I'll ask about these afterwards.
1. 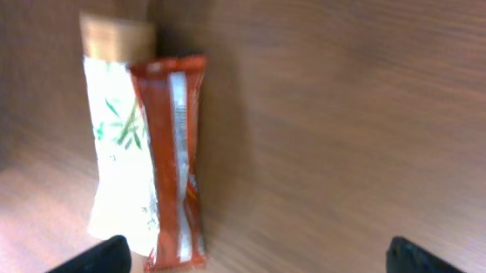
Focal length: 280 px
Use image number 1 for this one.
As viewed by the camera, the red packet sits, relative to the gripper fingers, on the left.
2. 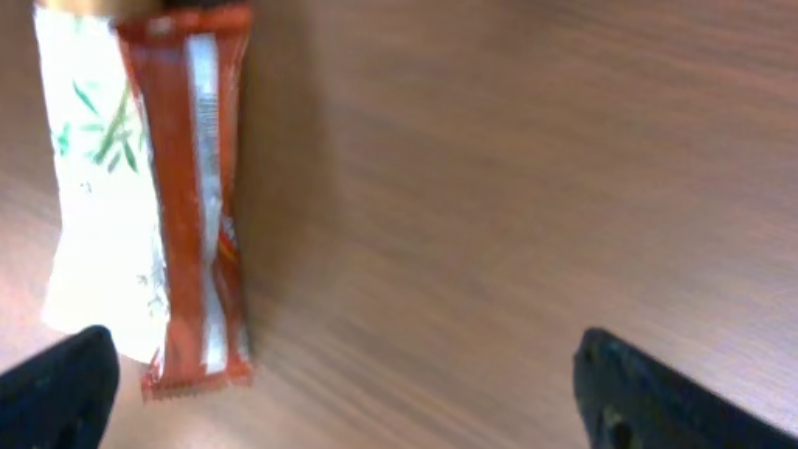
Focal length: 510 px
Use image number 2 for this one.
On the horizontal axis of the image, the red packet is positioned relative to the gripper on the left.
